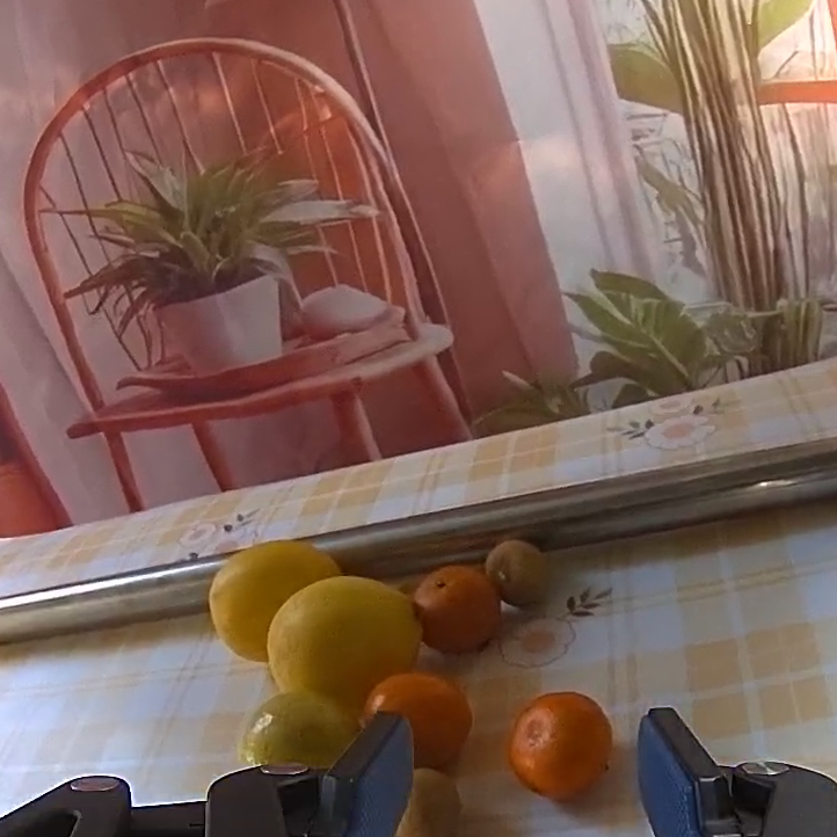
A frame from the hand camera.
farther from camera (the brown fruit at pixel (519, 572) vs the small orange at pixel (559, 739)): the brown fruit
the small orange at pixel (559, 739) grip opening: 3.6 centimeters
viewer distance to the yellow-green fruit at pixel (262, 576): 36.5 centimeters
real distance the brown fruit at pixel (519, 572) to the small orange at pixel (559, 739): 10.4 centimeters
